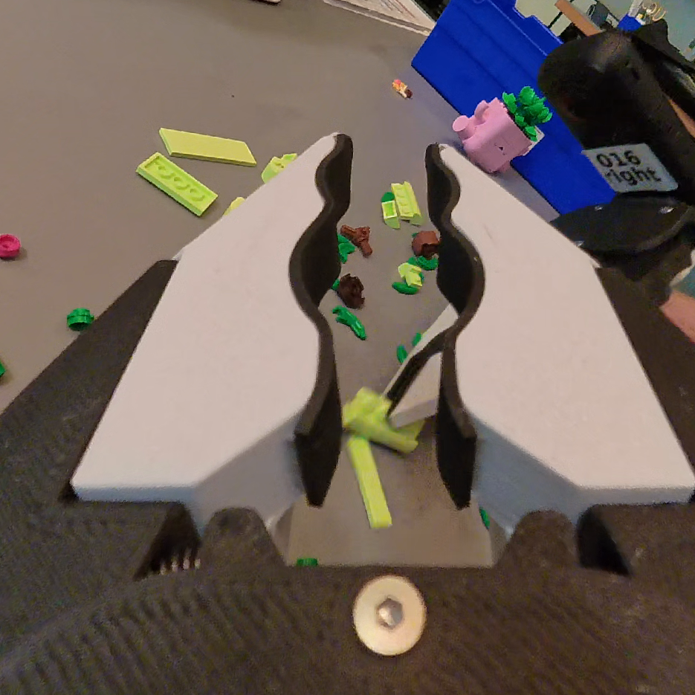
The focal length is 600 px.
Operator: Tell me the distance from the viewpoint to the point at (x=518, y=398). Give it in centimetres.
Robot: Somewhere near 7.5 centimetres.
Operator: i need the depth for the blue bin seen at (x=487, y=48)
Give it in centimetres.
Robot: The blue bin seen at (x=487, y=48) sits about 52.0 centimetres away.
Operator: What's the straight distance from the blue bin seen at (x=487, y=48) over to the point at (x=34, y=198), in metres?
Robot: Looks like 0.457 metres.
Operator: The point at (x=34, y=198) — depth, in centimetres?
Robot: Its depth is about 21.6 centimetres.
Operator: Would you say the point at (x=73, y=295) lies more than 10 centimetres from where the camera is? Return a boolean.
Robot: True
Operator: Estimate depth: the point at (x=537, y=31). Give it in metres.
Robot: Around 0.657 metres.
